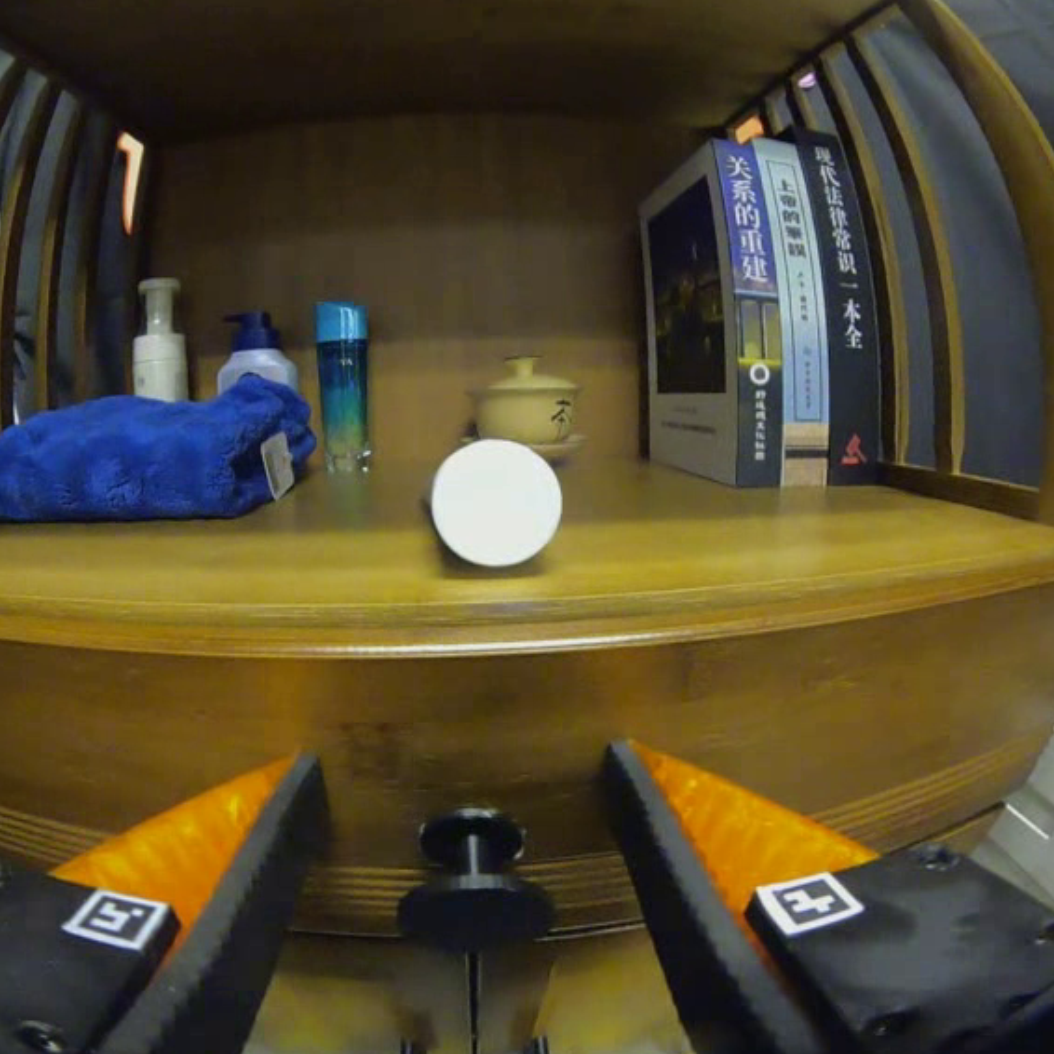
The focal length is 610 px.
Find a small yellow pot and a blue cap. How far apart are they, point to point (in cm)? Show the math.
Small yellow pot: at (529, 403), depth ≈ 42.4 cm
Blue cap: at (339, 315), depth ≈ 43.6 cm
Offset across the image ≈ 16.4 cm
Depth offset = 43.6 - 42.4 = 1.2 cm
Straight-line distance = √(offset across the image² + depth offset²) = √(16.4² + 1.2²) = 16.4 cm
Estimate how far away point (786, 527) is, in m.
0.223
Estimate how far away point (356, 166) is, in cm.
45.7
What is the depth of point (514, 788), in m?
0.150
